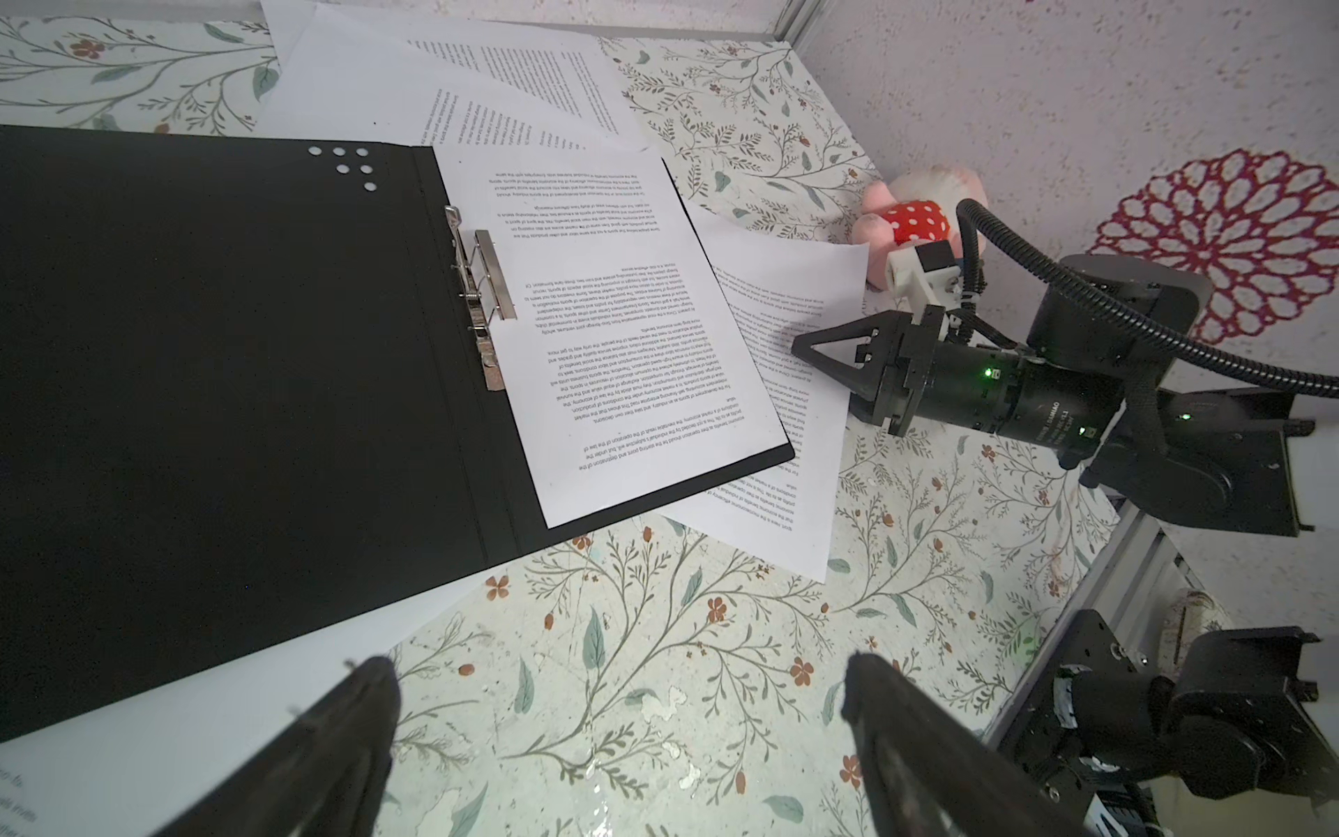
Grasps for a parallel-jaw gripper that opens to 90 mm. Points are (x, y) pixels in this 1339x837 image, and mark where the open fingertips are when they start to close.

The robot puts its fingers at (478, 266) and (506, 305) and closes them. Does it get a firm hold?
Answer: No

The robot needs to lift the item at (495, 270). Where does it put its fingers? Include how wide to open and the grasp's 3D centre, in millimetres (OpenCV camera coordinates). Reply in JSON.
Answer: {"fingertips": [[469, 292], [513, 280]], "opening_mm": 33, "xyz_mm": [-99, -86, 336]}

